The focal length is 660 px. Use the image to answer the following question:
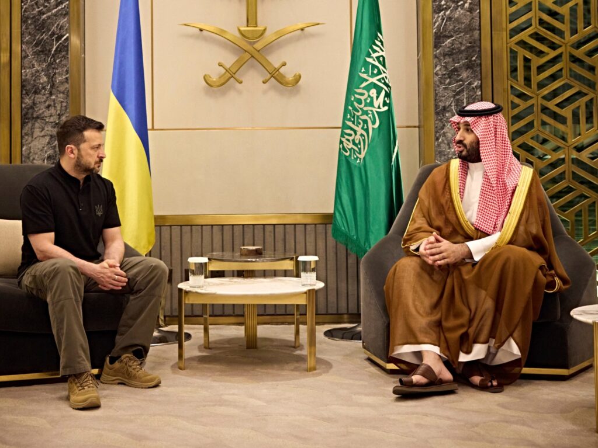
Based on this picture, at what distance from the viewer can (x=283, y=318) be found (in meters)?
4.48

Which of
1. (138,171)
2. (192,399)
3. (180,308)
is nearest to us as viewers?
(192,399)

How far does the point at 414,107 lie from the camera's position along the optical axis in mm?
4543

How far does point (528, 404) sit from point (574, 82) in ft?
8.84

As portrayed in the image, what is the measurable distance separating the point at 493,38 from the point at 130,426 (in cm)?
341

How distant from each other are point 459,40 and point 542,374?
2387 millimetres

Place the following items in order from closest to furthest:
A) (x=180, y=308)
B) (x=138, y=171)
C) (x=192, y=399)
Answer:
1. (x=192, y=399)
2. (x=180, y=308)
3. (x=138, y=171)

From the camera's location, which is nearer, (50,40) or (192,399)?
(192,399)

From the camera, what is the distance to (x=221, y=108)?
4.57 meters

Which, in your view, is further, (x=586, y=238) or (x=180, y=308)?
(x=586, y=238)

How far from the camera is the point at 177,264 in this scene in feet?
14.6

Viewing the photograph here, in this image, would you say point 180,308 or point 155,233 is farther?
point 155,233

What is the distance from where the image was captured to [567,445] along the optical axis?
200 centimetres

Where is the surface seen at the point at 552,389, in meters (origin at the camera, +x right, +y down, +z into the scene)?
(1.05, 0.68, 2.70)

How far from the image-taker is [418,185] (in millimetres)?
3512

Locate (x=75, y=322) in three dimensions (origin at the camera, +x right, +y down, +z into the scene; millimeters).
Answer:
(-898, 397, 2634)

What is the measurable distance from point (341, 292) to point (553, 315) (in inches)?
72.5

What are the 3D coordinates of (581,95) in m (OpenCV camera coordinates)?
(1.91, -0.87, 4.42)

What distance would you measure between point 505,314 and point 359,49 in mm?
2012

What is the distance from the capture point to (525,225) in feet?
9.62

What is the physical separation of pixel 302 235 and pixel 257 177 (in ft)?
1.72

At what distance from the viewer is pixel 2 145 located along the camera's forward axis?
4409 mm

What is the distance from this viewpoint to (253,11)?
449 centimetres
